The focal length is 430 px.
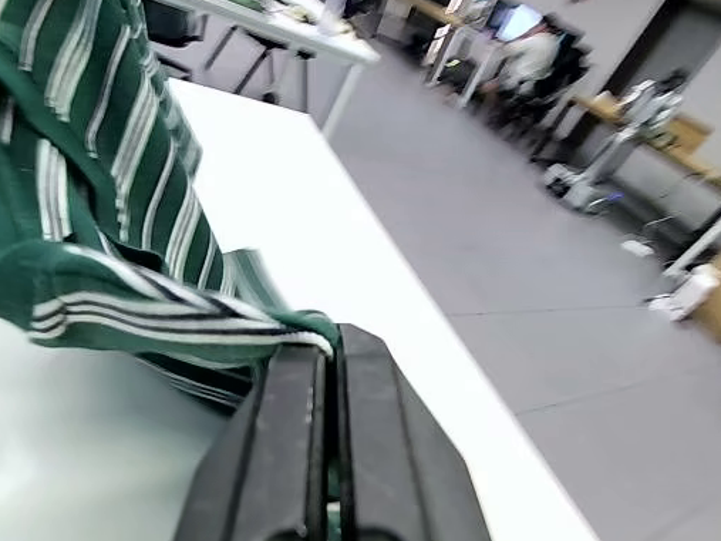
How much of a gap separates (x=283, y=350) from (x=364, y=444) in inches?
0.94

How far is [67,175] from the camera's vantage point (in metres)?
0.140

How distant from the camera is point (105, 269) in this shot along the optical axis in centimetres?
8.9

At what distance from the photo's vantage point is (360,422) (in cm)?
6.3

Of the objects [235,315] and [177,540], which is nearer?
[177,540]

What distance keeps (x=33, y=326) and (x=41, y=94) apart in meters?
0.090

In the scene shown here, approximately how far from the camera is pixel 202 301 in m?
0.087

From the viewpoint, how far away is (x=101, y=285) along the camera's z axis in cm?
8.7

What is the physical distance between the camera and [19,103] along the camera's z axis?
0.132 metres

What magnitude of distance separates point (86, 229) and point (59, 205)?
10 mm

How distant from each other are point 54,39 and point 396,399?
164mm

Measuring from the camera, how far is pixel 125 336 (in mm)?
87

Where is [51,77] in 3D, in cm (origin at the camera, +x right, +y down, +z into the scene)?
(-10.4, -6.5, 14.4)

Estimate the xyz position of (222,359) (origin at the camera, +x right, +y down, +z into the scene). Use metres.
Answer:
(-0.027, 0.018, 0.084)

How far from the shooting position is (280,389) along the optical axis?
0.069 m

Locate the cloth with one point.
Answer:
(110, 197)
